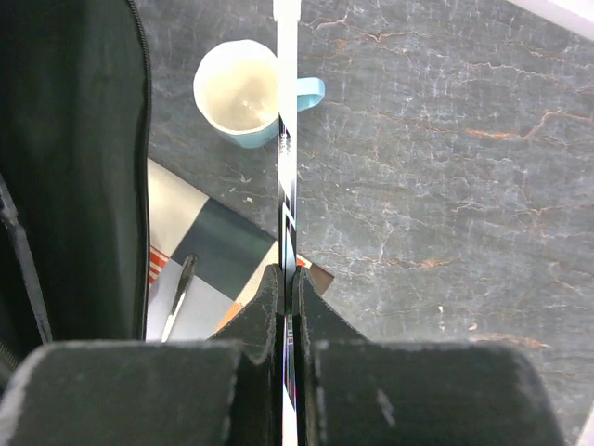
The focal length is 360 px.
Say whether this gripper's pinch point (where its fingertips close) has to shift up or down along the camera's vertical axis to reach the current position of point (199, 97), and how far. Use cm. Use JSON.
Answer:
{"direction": "up", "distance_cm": 13.1}

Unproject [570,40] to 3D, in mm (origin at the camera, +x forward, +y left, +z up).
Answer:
(444, -340, 227)

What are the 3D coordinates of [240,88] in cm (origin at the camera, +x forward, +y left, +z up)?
(33.1, 5.0, 12.4)

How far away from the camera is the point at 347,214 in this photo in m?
0.44

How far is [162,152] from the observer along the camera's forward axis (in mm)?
425

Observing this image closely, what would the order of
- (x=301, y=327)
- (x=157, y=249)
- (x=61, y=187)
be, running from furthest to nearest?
(x=157, y=249) > (x=61, y=187) > (x=301, y=327)

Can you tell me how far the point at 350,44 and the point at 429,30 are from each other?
0.324ft

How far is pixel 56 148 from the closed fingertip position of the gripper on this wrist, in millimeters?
167

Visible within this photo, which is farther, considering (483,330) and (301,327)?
(483,330)

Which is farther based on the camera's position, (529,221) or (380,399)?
(529,221)

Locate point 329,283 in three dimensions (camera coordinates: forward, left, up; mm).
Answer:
(435, -40, -72)

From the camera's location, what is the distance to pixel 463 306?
0.44 metres

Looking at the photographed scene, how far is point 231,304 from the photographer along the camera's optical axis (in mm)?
431

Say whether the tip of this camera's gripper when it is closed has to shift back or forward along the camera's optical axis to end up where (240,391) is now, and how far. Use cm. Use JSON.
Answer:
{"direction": "back", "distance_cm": 11.1}

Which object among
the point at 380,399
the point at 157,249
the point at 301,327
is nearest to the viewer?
the point at 380,399

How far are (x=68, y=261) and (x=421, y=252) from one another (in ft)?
1.21

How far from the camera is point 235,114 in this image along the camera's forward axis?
35.6 cm

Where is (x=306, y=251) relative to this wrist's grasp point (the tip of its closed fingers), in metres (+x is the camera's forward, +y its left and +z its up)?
(0.286, -0.016, -0.012)

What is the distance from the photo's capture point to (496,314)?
0.45 metres

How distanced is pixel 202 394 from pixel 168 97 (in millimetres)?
449

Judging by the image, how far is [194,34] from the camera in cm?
42.5

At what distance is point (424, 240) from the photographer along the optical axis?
441 mm

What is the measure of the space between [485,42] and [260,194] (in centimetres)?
33.3

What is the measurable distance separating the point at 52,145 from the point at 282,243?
0.17 metres

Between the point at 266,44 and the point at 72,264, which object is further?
the point at 266,44

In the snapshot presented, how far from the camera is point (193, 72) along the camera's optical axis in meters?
0.42

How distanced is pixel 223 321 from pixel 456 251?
29.4 cm
